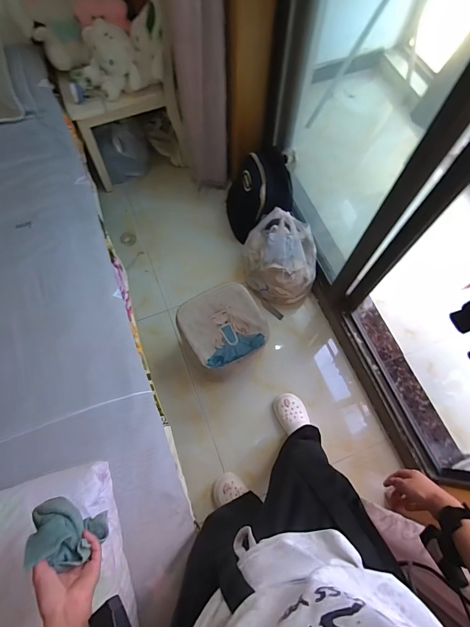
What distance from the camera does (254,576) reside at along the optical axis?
1.190ft

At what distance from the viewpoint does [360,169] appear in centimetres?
187.0

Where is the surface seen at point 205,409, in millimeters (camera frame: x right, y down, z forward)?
(-111, 356, 1264)

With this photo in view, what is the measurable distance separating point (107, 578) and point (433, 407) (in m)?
1.207

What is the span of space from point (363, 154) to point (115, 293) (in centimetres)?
157.7

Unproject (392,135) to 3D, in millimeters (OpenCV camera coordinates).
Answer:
(834, -944, 1804)

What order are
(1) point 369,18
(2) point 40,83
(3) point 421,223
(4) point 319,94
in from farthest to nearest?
1. (4) point 319,94
2. (1) point 369,18
3. (2) point 40,83
4. (3) point 421,223

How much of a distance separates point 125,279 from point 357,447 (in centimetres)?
105.7

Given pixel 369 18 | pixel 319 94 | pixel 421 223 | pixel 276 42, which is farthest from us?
pixel 319 94

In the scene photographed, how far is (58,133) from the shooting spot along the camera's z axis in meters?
1.116

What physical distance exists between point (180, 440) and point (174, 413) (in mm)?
95

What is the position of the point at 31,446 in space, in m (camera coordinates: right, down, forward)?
(-0.468, 0.307, 0.783)

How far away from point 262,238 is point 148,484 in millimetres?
925

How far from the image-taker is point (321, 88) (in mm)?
1612

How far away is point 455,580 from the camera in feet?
1.452

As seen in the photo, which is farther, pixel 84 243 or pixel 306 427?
pixel 306 427

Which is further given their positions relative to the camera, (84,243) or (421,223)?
(84,243)

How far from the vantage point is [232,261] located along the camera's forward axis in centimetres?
152.0

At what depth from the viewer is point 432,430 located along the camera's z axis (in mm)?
1264

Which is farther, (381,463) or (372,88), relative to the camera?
(372,88)

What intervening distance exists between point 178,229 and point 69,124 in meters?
0.567

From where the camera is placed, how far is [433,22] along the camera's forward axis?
57.53 inches

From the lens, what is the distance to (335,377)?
277.5 centimetres
